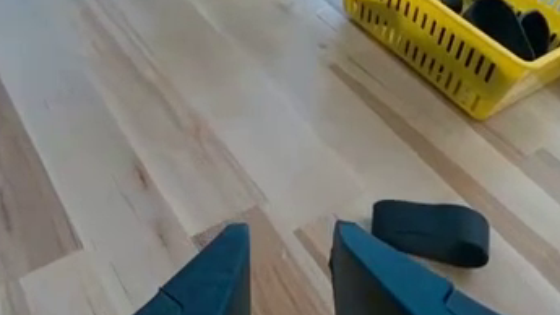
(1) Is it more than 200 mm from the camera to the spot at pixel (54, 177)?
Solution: yes
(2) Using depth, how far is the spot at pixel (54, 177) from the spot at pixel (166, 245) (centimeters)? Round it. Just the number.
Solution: 7
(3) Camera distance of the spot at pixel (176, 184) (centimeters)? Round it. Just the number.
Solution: 26
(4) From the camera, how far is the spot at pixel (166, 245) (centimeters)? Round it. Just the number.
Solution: 24
